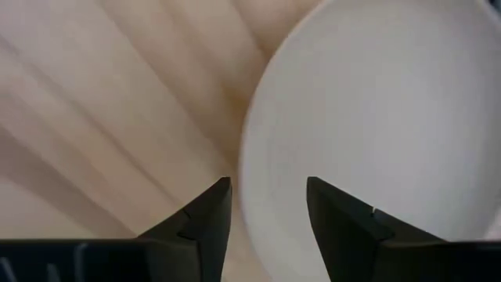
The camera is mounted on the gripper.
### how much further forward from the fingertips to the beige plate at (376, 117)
around 3.2 inches

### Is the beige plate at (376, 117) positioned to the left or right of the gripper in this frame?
right

